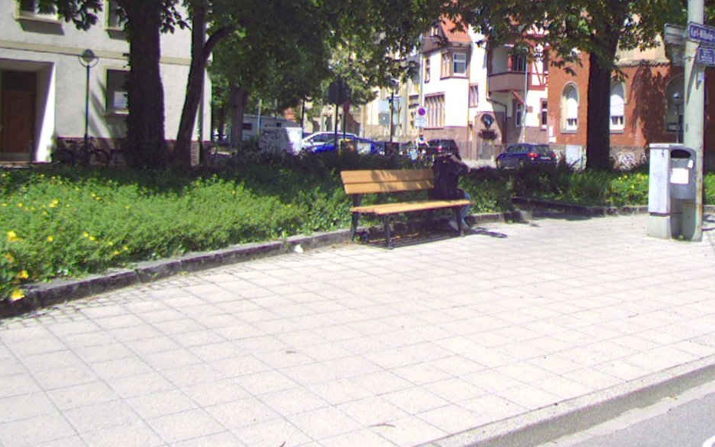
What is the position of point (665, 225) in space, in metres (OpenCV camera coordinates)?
(4.44, 0.03, 10.77)

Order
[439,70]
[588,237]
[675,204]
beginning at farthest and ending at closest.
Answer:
[439,70] > [675,204] > [588,237]

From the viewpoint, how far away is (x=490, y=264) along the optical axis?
7.90 metres

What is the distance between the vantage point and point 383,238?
9.11 metres

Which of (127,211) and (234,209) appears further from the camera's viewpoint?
(234,209)

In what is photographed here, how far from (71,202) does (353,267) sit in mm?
2646

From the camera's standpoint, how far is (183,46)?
95.9 feet

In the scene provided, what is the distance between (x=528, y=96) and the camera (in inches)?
2121

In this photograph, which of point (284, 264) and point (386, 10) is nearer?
point (284, 264)

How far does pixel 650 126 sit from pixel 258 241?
3109 cm

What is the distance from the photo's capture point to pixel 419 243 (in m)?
9.05

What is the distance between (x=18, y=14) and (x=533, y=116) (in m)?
37.3

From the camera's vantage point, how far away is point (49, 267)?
6.07m

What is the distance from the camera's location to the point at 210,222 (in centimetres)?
754

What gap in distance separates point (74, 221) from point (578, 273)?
4750mm

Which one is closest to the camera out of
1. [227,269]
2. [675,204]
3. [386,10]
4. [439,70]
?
[227,269]

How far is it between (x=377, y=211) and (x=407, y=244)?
52cm

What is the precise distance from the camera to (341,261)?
7698mm

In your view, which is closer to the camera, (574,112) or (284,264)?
(284,264)

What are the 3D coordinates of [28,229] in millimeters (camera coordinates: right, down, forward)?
(-2583, 36, 6193)

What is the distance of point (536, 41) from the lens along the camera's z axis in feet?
54.3

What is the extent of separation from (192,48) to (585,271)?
790 inches

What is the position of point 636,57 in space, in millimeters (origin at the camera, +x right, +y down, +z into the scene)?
(13313, -7581, 35068)
